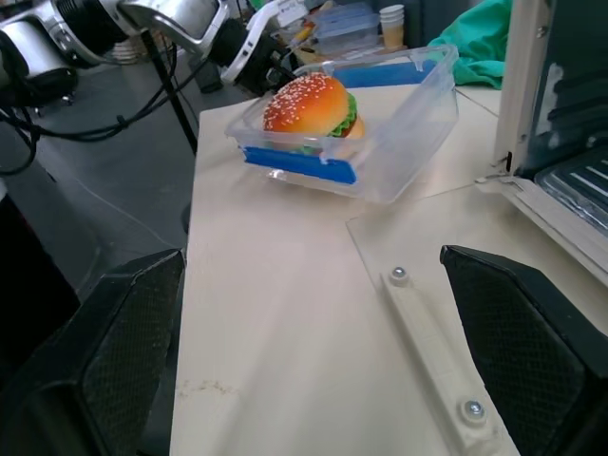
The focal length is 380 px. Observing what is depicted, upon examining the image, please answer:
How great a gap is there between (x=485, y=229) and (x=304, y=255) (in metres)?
0.156

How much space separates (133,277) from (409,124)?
0.286 metres

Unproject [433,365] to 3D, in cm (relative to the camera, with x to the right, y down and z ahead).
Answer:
(8.3, 8.6, 22.9)

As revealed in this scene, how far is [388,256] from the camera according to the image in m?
0.314

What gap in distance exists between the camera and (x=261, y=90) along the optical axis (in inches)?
16.52

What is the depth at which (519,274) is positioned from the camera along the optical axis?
7.3 centimetres

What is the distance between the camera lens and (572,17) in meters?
0.244

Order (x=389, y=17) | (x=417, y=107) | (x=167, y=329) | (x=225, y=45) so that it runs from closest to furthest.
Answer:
(x=167, y=329) < (x=417, y=107) < (x=225, y=45) < (x=389, y=17)

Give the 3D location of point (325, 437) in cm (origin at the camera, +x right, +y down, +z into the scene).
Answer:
(1.6, 12.3, 21.6)

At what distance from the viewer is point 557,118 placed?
0.291m

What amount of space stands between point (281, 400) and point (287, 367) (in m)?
0.023

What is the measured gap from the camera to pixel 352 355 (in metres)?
0.251

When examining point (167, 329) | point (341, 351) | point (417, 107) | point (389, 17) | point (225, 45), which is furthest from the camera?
point (389, 17)

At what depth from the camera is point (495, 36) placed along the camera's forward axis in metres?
0.554

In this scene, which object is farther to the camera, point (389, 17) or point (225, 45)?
point (389, 17)

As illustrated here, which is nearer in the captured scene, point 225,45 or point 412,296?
point 412,296

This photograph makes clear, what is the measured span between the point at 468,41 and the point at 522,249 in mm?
408

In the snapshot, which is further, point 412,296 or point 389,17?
point 389,17

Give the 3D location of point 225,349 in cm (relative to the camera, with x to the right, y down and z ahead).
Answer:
(-5.4, 9.2, 27.9)

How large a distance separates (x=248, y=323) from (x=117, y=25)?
12.29 inches

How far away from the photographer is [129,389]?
67mm

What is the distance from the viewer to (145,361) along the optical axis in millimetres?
74

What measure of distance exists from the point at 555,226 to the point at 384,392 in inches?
6.65
